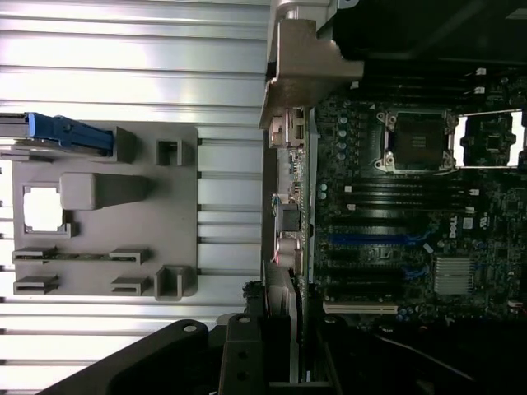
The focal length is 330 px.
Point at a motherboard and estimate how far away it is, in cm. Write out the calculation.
Location: (420, 189)
Edge pixels: (418, 70), (420, 320)
Span in the image = sqrt((420 - 418)^2 + (320 - 70)^2) = 250 px
Physical span ≈ 29.9 cm
Depth = focal length * physical span / span in the image = 330 * 29.9 / 250 = 39.5 cm
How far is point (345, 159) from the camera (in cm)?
37.7
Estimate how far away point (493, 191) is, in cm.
38.6
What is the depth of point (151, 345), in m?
0.090
